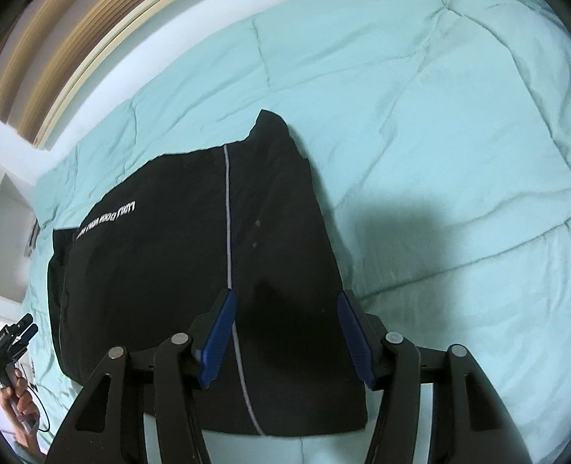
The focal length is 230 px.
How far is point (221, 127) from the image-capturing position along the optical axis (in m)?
0.311

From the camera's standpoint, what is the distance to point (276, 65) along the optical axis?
0.962 feet

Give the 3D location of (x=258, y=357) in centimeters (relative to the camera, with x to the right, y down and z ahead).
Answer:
(-1.7, 8.0, 13.2)

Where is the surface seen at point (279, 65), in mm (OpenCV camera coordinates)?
(-9, -259, 291)

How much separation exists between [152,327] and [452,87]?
1.327ft

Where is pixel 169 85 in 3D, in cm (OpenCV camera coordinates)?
(-26.3, -33.7, 40.0)

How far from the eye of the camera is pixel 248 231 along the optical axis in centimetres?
17.8

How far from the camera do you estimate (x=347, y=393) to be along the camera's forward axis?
11.1 centimetres

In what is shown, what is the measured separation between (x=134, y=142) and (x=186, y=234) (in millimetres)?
410

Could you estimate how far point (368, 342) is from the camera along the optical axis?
73 mm

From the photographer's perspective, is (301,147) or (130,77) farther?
(130,77)

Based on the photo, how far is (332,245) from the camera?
0.192m

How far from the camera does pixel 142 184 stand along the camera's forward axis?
0.746 feet

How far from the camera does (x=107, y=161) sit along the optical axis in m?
0.446

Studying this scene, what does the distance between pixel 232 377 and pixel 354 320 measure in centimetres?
9.7

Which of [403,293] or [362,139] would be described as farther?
[362,139]

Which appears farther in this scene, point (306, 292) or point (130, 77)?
point (130, 77)

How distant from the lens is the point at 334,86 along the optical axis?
243mm

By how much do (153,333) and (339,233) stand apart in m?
0.177

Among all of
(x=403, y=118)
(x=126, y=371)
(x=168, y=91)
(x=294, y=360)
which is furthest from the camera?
(x=168, y=91)

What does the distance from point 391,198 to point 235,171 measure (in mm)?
148

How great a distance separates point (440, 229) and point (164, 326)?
0.236m

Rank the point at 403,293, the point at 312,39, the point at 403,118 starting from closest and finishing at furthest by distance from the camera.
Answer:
the point at 403,293
the point at 403,118
the point at 312,39
